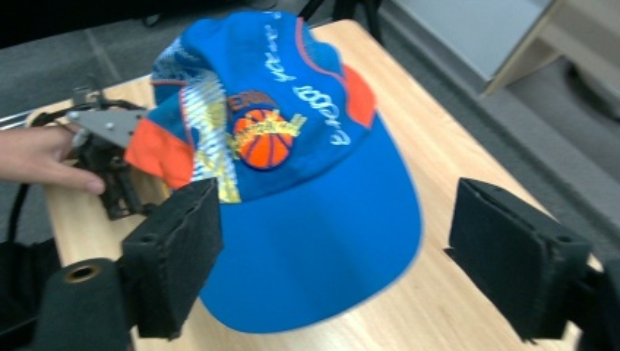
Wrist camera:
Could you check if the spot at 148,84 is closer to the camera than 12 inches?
No
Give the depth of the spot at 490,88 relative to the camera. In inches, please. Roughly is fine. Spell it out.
Fifty-six inches
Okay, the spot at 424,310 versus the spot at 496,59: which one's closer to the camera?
The spot at 424,310
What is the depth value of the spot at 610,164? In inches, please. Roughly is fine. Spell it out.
Fifty-three inches
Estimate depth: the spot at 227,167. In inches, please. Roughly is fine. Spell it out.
Seven inches
